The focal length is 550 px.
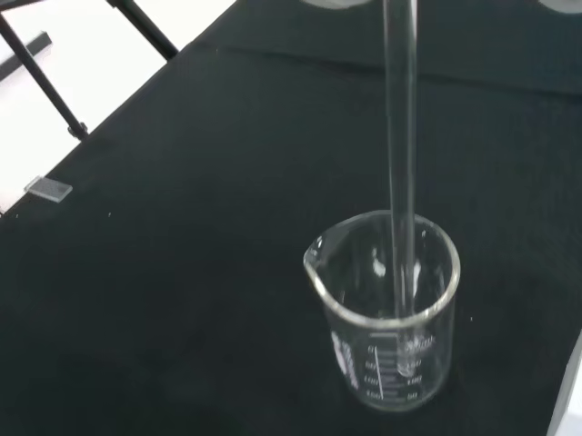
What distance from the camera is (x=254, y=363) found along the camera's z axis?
34.2 centimetres

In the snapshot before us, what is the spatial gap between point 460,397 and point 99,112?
1.759 m

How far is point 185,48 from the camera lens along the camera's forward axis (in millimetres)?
614

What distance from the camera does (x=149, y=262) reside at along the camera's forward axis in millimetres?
414

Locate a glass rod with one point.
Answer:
(400, 163)

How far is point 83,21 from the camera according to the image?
229.0 centimetres

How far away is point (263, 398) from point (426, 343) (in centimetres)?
11.4

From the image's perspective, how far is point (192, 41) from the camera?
0.622 metres

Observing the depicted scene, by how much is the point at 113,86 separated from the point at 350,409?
6.011 feet

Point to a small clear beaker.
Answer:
[386,306]

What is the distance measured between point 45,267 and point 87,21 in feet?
7.012

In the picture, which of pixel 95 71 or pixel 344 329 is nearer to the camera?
pixel 344 329

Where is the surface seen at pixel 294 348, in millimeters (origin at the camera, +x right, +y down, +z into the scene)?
(0, 81, 344)

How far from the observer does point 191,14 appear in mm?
2151

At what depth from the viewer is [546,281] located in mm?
346

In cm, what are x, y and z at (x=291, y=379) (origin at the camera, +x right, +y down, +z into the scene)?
(-0.1, 9.6, 33.0)

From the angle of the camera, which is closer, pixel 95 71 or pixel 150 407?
pixel 150 407

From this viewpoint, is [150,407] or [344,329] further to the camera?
[150,407]

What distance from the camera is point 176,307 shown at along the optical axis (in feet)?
1.252
